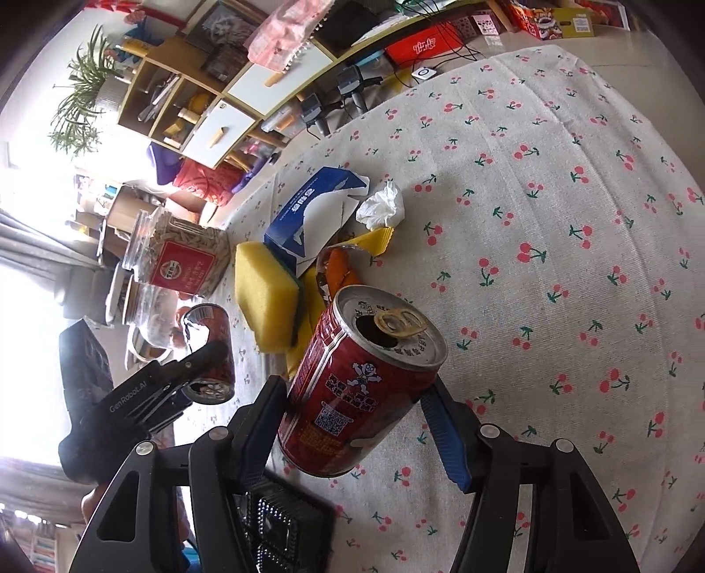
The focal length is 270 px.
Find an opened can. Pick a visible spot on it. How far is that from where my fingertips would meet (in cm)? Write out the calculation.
Where the fingertips would meet: pixel (356, 385), depth ≈ 12.9 cm
Opened can: pixel (361, 388), depth ≈ 8.9 cm
Ahead = object depth - fingertip depth = 8.9 - 12.9 = -4.0 cm
Right of the fingertips ≈ 0.1 cm
Down from the fingertips ≈ -1.0 cm
Distance = sqrt(ahead^2 + right^2 + down^2) = sqrt((-4.0)^2 + 0.1^2 + (-1.0)^2) = 4.1 cm
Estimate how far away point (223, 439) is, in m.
0.071
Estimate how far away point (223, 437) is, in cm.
7.1
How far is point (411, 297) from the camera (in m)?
0.170
